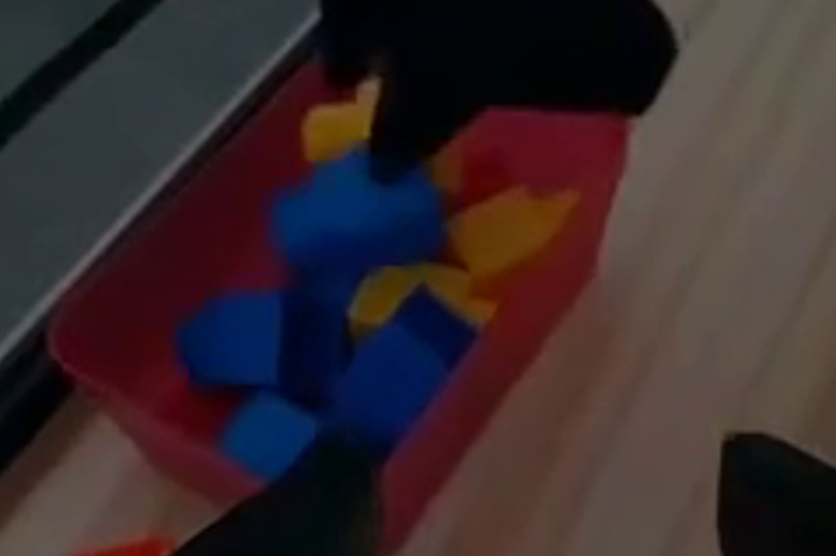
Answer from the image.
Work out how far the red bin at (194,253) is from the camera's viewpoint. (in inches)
16.0in
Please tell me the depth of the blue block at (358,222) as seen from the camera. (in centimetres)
38.6cm
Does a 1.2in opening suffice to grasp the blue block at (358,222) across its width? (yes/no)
No
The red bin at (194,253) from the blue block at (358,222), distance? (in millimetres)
64mm
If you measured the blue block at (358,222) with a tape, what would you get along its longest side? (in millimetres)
58mm
